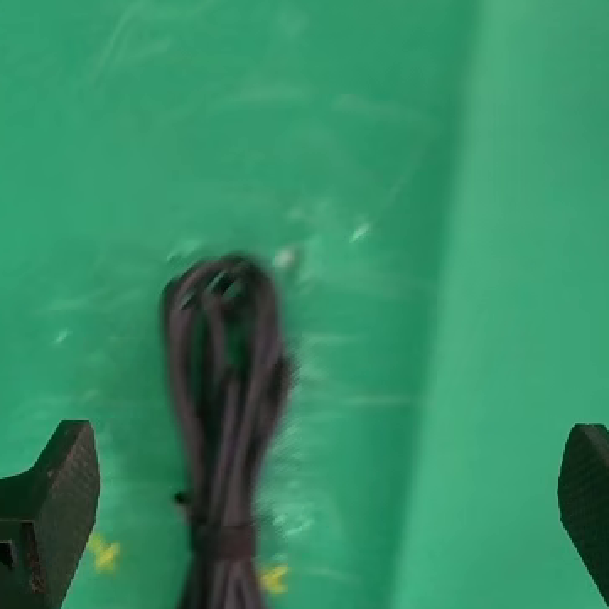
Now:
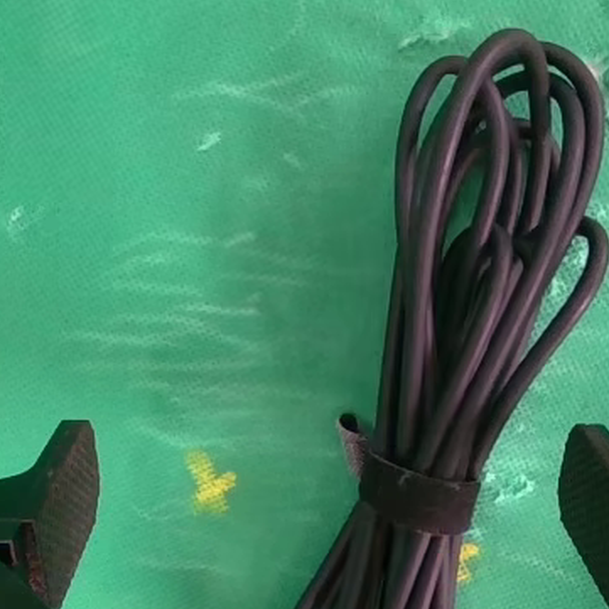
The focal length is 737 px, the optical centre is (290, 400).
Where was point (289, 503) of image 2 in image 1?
[156, 557]
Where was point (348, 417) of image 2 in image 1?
[179, 495]
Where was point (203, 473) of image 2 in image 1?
[97, 546]
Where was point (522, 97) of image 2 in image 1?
[233, 287]
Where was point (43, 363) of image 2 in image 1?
out of view
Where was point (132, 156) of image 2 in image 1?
[15, 354]
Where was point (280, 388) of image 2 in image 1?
[135, 483]
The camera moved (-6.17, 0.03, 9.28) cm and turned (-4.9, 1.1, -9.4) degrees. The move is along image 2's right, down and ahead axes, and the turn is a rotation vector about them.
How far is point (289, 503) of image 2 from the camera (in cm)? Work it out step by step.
Same point in image 1: (156, 557)
Lens distortion: small
Without the rotation = (156, 557) rotated by (4.9, -1.1, 9.4) degrees = (125, 468)
Shift in x = 125 − 289 = -164 px
Pixels from centre = 125 − 290 = -165 px
Depth = (focal length × move right − pixels from centre × move ahead) / shift = (737 × (-6.17) − (-165) × 9.28) / (-164) = (-4547.29 − (-1531.2)) / (-164) = -3016.09 / (-164) = 18.4 cm
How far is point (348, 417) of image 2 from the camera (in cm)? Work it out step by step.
Same point in image 1: (179, 495)
Lens distortion: small
Without the rotation = (179, 495) rotated by (4.9, -1.1, 9.4) degrees = (156, 412)
Shift in x = 156 − 348 = -192 px
Pixels from centre = 156 − 290 = -134 px
Depth = (focal length × move right − pixels from centre × move ahead) / shift = (737 × (-6.17) − (-134) × 9.28) / (-192) = (-4547.29 − (-1243.52)) / (-192) = -3303.77 / (-192) = 17.2 cm
